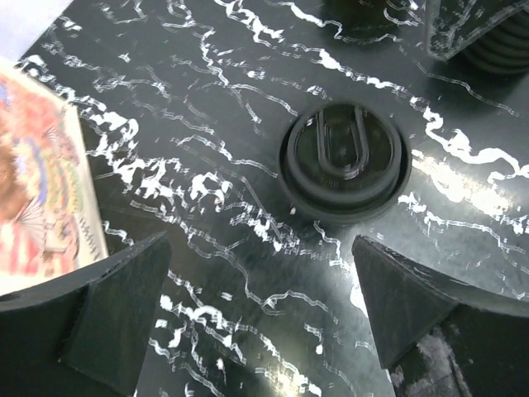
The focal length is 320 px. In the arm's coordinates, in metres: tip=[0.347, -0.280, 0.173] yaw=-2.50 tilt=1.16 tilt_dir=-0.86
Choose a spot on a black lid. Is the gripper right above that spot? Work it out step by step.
Black lid: pixel (344, 155)
Going straight down, the gripper lands at: (290, 270)
Gap right in the picture ~ 0.044 m
Gap up in the picture ~ 0.063 m
Picture right, in the arm's axes = (cos(yaw), sin(yaw)) = (cos(-2.50), sin(-2.50)) = (-0.801, -0.598)
Picture up, in the arm's axes = (-sin(yaw), cos(yaw)) = (0.598, -0.801)
Move = gap right * picture right + gap up * picture up = 0.044 * (-0.801, -0.598) + 0.063 * (0.598, -0.801) = (0.002, -0.077) m
Goal = tip + move = (0.347, -0.280) + (0.002, -0.077) = (0.349, -0.357) m
Distance to move = sqrt(0.002**2 + (-0.077)**2) = 0.077 m
Lined up (within 0.02 m)? 0.077 >= 0.02, so no
